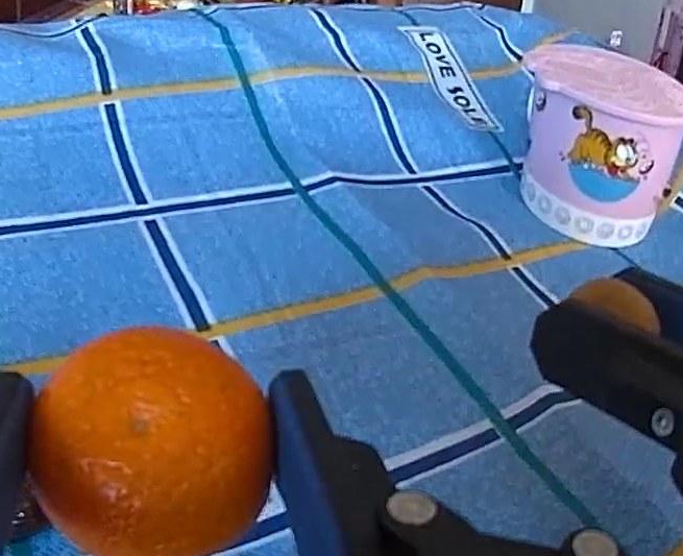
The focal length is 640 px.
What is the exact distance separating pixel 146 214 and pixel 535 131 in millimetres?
215

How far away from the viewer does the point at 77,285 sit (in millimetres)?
231

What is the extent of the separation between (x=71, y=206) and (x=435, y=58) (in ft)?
0.89

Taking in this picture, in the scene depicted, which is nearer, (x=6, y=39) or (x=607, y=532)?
(x=607, y=532)

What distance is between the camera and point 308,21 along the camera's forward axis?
15.42 inches

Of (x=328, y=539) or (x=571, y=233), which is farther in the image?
(x=571, y=233)

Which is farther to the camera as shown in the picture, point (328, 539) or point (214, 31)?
point (214, 31)

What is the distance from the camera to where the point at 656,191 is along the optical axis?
1.052 feet

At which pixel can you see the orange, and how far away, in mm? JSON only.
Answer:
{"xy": [151, 446], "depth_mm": 98}

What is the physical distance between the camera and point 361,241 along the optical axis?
28.8 cm

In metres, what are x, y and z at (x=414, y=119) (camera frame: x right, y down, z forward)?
(0.047, -0.093, 0.376)

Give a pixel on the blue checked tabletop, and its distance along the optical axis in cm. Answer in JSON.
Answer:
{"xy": [64, 191], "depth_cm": 26.8}

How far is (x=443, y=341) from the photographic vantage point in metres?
0.24

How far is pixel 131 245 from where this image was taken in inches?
10.03

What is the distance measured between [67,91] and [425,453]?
0.812ft

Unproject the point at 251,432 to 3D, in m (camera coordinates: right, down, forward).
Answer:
(-0.015, 0.027, 0.109)

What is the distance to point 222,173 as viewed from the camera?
0.31m

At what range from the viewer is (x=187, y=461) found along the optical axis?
100 mm

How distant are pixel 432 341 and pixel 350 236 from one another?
70 millimetres
